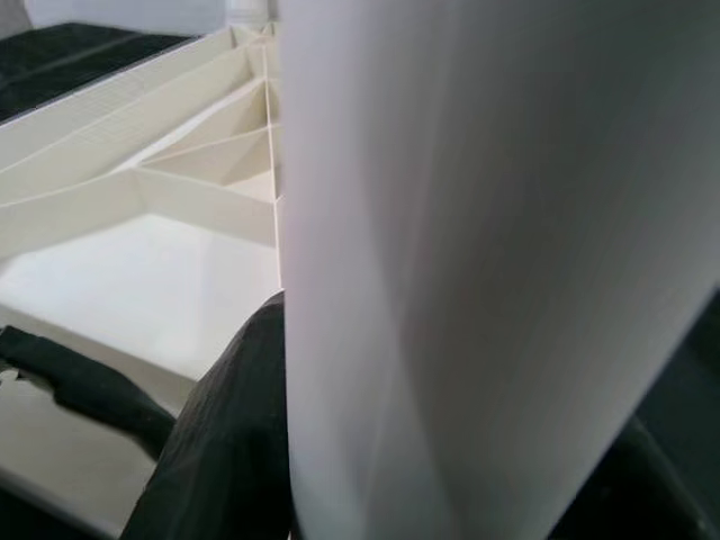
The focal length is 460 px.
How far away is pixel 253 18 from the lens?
0.466 metres

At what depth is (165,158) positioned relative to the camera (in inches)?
11.03

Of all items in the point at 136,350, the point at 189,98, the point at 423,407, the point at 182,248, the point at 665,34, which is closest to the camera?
the point at 665,34

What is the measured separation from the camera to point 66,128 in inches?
12.93

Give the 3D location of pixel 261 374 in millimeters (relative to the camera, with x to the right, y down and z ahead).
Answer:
(-14, 16, 65)

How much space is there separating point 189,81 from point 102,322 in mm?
273

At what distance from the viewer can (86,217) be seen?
248 mm

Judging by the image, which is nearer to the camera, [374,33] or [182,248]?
[374,33]

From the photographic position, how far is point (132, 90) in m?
0.375

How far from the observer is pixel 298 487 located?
63 mm

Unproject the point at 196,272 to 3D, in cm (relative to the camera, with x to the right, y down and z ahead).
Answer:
(-7.8, 0.4, 22.0)

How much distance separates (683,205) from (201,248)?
0.223 metres

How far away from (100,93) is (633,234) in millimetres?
407

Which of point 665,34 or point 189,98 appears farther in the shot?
point 189,98

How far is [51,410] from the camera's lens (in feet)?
0.544

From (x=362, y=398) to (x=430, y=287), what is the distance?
19 mm

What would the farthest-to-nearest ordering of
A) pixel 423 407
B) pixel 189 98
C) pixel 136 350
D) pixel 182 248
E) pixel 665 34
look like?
pixel 189 98 > pixel 182 248 > pixel 136 350 > pixel 423 407 > pixel 665 34

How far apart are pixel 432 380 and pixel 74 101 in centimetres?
38.3

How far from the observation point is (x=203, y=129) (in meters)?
0.335

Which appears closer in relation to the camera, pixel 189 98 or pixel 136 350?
pixel 136 350

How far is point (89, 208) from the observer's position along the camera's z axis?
0.827 feet

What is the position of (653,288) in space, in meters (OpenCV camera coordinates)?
(0.032, 0.003, 0.049)
